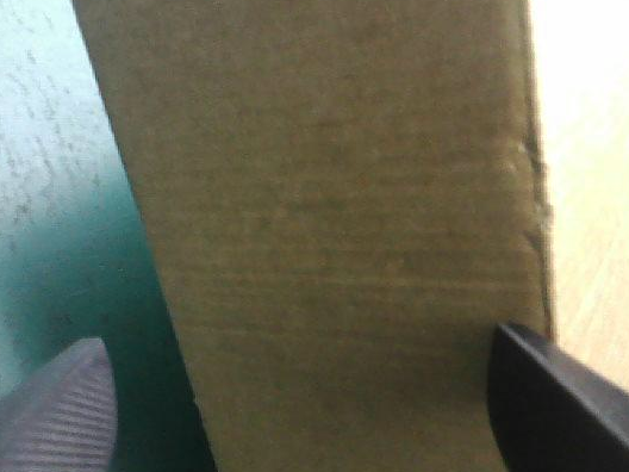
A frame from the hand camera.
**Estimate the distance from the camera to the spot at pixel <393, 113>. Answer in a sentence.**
From the viewpoint of this photo, the spot at pixel <393, 113> is 0.114 metres away.

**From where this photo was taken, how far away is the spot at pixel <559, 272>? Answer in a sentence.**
The z-distance from the camera to the spot at pixel <559, 272> is 0.117 metres.

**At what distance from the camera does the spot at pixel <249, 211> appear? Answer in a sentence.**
The distance between the lens and the spot at pixel <249, 211> is 0.139 metres.

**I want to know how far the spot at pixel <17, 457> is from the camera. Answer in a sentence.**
The spot at pixel <17, 457> appears at a camera distance of 0.082 metres.

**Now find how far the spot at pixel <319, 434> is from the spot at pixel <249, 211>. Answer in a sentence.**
In the real scene, the spot at pixel <249, 211> and the spot at pixel <319, 434> are separated by 0.063 metres, point to point.

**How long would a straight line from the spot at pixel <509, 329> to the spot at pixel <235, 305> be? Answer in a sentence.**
Taking depth into account, the spot at pixel <509, 329> and the spot at pixel <235, 305> are 0.069 metres apart.

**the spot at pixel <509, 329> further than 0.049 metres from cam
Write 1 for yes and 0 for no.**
1

